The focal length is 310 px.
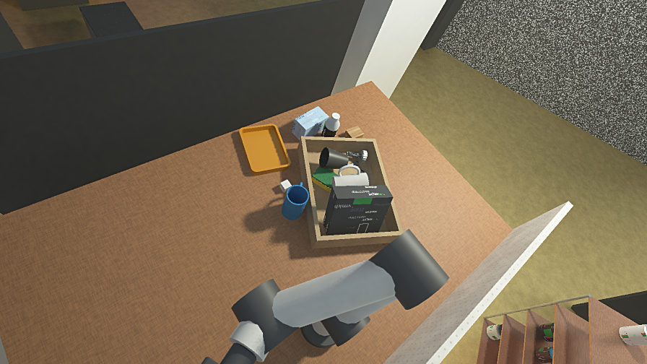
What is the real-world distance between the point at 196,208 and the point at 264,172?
253 millimetres

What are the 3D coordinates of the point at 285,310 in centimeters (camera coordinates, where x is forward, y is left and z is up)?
(57.9, 7.1, -24.0)

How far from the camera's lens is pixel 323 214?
107.3 cm

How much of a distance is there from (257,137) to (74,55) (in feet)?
1.86

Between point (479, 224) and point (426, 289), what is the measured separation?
32.84 inches

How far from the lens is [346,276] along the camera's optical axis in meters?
0.57

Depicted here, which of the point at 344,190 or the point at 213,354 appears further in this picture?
the point at 344,190

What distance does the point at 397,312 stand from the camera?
96.5 cm

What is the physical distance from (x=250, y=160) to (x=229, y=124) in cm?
47.9

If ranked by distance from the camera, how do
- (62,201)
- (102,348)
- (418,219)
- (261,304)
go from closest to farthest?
(261,304) < (102,348) < (62,201) < (418,219)

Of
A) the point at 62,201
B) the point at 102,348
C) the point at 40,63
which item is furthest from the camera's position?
the point at 62,201

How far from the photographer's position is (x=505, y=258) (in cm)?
96.4

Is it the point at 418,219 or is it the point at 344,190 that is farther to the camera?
the point at 418,219

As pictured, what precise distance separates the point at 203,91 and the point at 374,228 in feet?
2.75

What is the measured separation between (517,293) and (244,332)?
2307 millimetres

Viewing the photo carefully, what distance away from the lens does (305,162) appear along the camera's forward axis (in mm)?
1078

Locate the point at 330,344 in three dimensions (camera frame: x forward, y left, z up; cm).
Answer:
(83.8, -1.9, -44.1)

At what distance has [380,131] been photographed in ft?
4.44

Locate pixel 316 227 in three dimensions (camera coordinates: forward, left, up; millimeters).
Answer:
(960, 21, -142)

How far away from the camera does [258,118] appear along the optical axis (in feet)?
5.18

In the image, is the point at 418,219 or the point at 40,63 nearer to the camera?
the point at 40,63

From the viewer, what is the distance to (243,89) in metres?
1.34

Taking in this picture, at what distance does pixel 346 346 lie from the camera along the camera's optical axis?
2.883 feet
